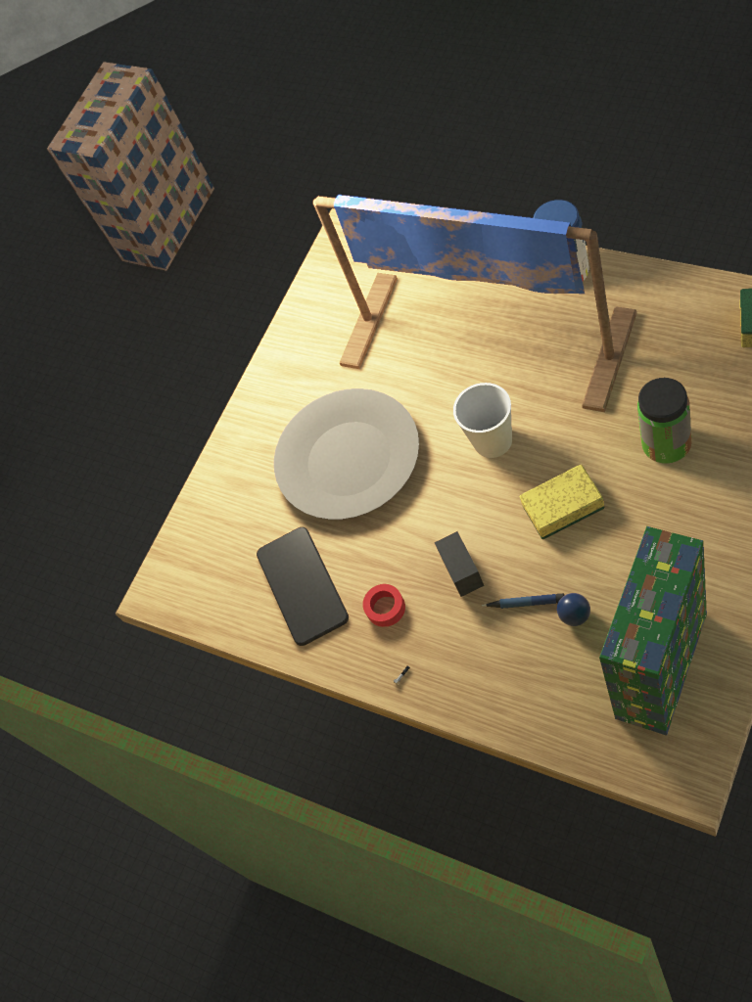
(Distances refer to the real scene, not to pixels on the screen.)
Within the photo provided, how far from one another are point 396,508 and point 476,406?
169 millimetres

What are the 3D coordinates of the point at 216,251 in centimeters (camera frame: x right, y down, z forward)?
(-39.4, -61.7, 306.9)

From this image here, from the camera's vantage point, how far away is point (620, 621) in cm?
126.6

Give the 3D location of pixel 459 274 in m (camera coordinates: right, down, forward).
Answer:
(0.106, -0.287, 1.573)

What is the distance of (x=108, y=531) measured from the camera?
2.755m

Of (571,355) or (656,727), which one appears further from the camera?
(571,355)

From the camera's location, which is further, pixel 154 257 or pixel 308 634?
pixel 154 257

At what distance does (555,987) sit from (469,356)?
823 millimetres

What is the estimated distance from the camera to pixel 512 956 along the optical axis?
4.497 ft

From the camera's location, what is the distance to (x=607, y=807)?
7.239 feet

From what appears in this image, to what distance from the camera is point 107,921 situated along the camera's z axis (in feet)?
7.667

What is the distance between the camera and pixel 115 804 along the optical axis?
244.4cm

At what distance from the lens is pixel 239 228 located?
3.088 metres

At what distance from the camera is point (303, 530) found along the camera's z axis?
1.637 meters

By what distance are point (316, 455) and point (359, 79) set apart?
72.97 inches

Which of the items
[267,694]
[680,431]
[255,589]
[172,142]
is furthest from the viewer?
[172,142]

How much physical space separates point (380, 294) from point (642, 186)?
4.210ft
